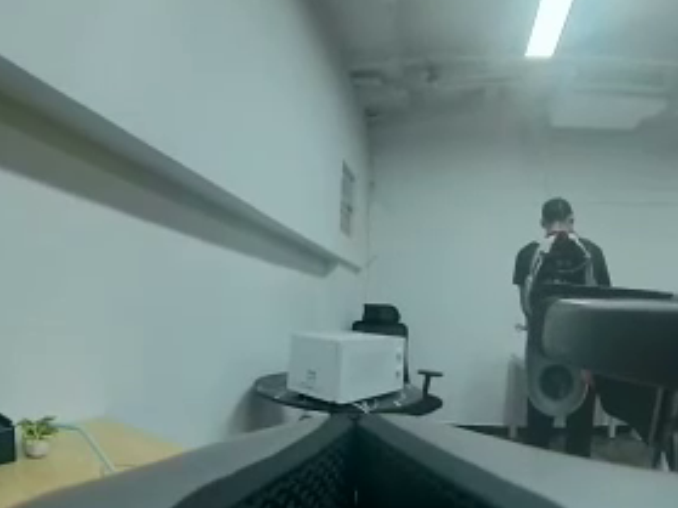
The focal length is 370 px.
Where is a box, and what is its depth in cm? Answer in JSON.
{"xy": [329, 365], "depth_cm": 134.2}
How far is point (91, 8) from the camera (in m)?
0.65
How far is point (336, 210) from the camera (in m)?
2.52
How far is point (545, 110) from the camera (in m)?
3.22
